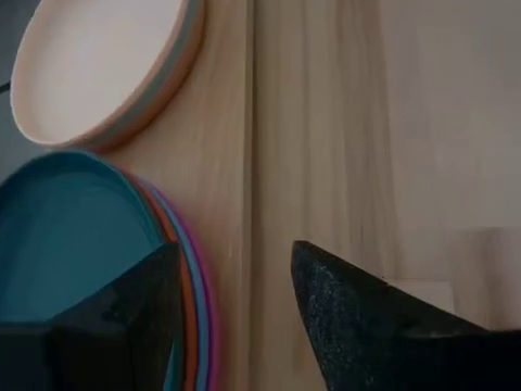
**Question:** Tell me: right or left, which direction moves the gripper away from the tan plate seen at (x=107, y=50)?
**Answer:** right

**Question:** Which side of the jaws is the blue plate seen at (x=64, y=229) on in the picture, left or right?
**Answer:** left

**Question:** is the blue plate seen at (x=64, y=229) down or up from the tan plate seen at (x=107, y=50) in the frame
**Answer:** down

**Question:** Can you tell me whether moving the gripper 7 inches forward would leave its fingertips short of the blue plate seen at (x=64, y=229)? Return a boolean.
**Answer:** false

